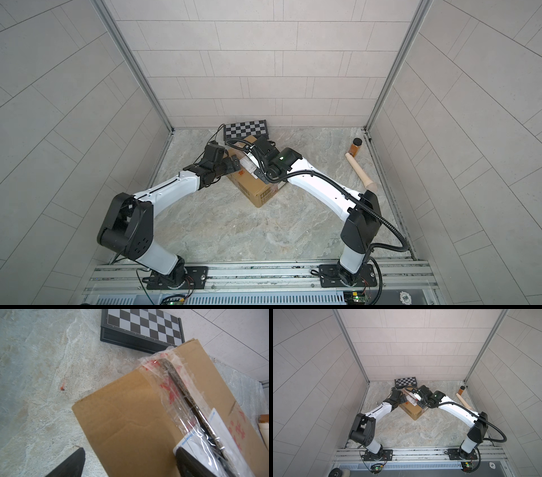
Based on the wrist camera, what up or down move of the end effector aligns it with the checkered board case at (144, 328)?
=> up by 5.2 inches
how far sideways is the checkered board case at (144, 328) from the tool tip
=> right by 1.6 inches
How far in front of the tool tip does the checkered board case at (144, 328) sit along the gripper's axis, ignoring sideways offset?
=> approx. 9.4 inches
